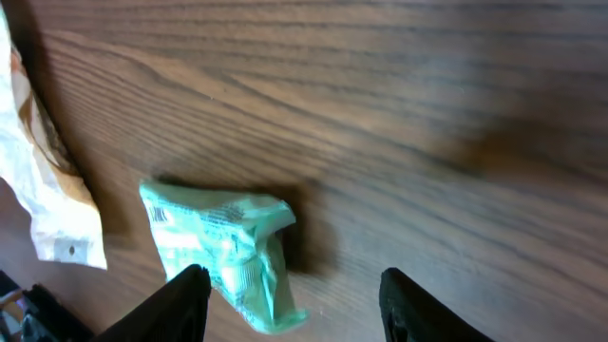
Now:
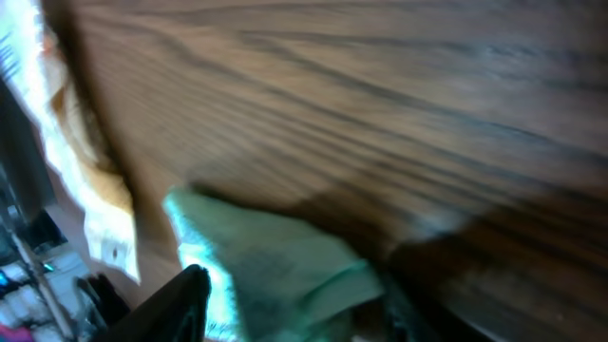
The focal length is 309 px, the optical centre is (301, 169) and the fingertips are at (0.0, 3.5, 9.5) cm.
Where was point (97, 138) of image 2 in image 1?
[55, 144]
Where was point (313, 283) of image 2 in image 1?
[256, 222]
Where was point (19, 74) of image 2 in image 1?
out of view
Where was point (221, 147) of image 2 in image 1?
[185, 146]
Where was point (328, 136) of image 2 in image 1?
[264, 135]
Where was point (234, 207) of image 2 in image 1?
[196, 191]
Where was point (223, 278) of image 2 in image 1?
[192, 236]
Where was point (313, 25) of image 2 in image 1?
[255, 68]
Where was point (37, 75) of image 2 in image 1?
[0, 87]
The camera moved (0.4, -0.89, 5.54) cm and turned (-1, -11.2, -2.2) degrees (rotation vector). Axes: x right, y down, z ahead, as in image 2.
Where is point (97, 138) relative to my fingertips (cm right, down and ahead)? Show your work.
In image 1: (55, 144)
Lens distortion: small
Without the rotation = (55, 144) rotated by (1, 11.2, 2.2) degrees = (142, 135)
Disparity in x = 142 - 97 = 45 px
Pixels from centre = 142 - 301 = -159 px
Depth = (focal length × move right - pixels from centre × move ahead) / disparity = (309 × 0.4 - (-159) × 5.54) / 45 = (123.6 - (-880.86)) / 45 = 1004.46 / 45 = 22.3 cm
Right of the camera ≈ -14.9 cm
Down from the camera ≈ -2.3 cm
From the fingertips = (right, down, depth) - fingertips = (-14.9, -2.3, 22.3) - (0.0, 3.5, 9.5) = (-14.9, -5.8, 12.8) cm
Between the fingers? no
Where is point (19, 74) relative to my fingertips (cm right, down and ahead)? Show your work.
In image 1: out of view, so can't triangulate
Depth by eye ≈ 21.3 cm
Right of the camera ≈ -19.7 cm
Down from the camera ≈ -6.6 cm
From the fingertips = (right, down, depth) - fingertips = (-19.7, -6.6, 21.3) - (0.0, 3.5, 9.5) = (-19.7, -10.1, 11.8) cm
Between the fingers? no
